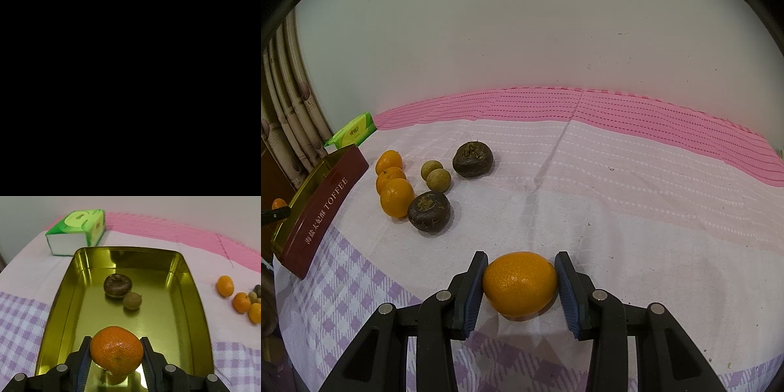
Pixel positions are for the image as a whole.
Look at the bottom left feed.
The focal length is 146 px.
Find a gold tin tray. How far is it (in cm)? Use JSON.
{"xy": [197, 308], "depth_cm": 16.2}
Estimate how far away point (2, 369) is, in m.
0.15
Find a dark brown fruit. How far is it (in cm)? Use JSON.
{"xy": [118, 285], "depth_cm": 21.1}
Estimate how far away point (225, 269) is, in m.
0.27
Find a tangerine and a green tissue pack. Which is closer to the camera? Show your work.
Tangerine: pixel (116, 350), depth ~ 9.1 cm
Green tissue pack: pixel (77, 231), depth ~ 24.4 cm
Depths: 9.1 < 24.4
Answer: tangerine
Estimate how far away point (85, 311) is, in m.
0.21
